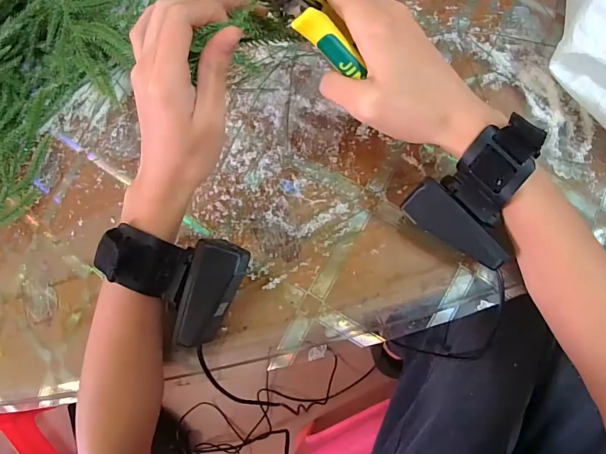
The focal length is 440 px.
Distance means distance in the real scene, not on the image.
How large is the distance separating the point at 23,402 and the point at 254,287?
251mm

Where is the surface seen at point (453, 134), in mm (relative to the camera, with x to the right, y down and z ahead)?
(80, -50, 219)

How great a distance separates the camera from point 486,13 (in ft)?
1.05

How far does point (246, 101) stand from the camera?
333 millimetres

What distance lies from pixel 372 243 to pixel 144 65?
18.2 centimetres

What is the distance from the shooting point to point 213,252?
0.26m

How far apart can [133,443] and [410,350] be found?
292 mm

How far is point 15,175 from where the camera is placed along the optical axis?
35.9cm

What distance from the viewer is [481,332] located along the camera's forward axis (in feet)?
1.11

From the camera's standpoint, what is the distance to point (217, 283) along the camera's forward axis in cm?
25.9

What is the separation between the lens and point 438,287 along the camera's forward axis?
283mm

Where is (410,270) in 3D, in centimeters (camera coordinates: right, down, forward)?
(7.3, 2.9, 28.6)

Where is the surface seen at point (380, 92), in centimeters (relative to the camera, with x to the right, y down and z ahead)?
(3.8, -6.7, 20.8)

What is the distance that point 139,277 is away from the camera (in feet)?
0.81

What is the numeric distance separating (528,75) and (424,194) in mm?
152

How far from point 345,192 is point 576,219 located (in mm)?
156

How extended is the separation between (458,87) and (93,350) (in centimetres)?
27.2

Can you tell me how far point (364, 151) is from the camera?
306 mm
